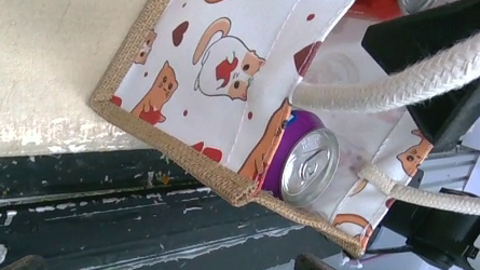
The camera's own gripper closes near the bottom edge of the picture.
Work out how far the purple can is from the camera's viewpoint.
25.8 cm.
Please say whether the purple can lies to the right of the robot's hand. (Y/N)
Y.
